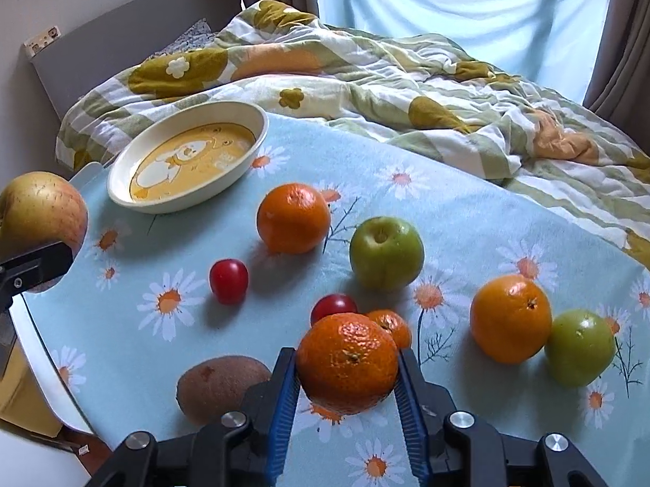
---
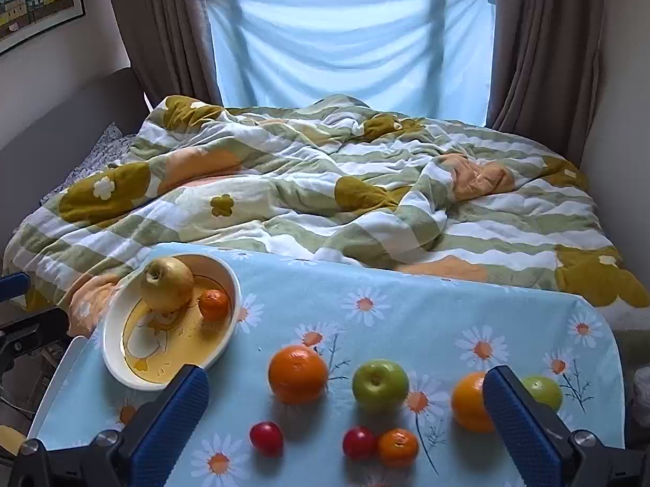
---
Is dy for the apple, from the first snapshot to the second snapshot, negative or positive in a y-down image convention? positive
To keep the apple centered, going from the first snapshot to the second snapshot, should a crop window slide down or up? down
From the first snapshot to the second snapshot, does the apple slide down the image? yes
